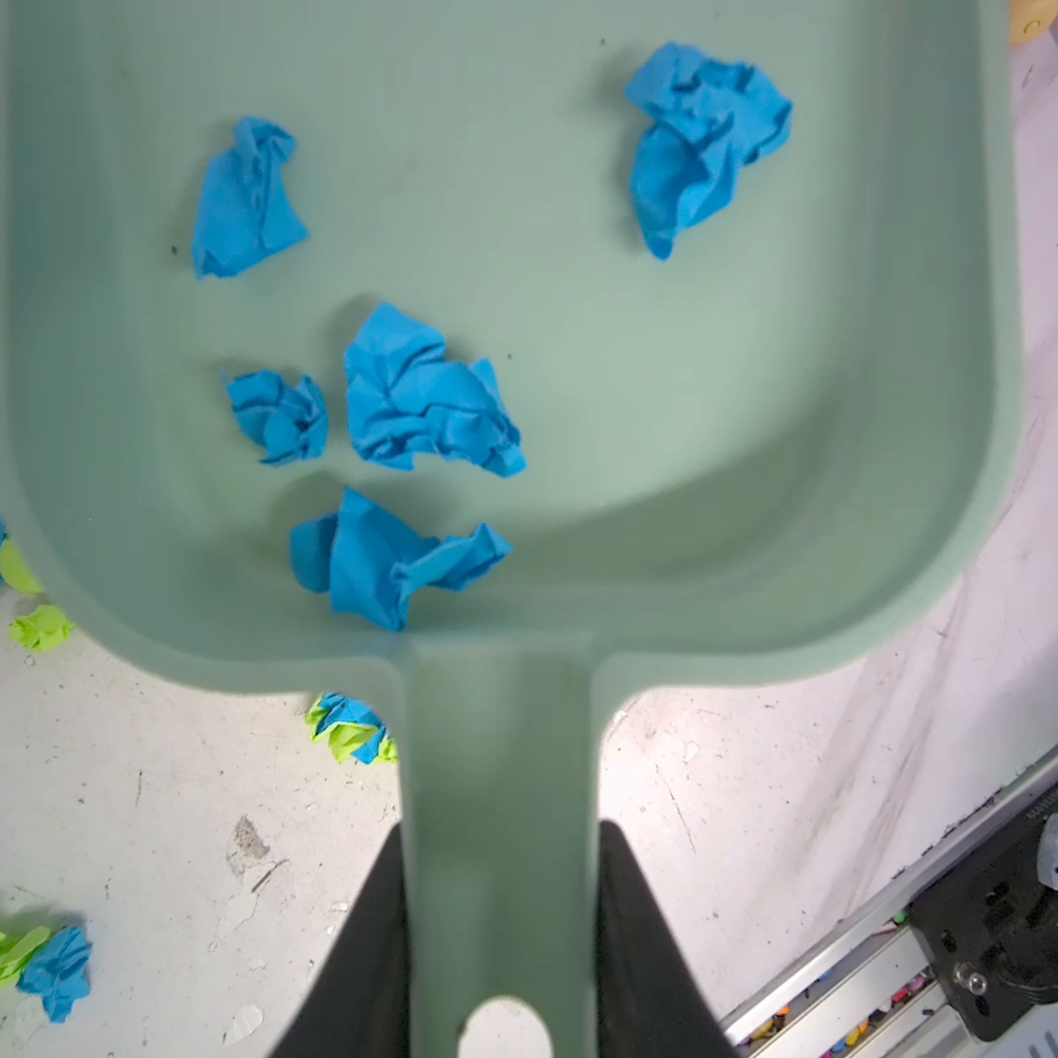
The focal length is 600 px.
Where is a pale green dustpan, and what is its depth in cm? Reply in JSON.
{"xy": [685, 367], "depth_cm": 10.6}
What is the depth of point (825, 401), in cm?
10.3
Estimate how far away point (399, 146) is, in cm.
10.2
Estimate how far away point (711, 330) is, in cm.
10.5
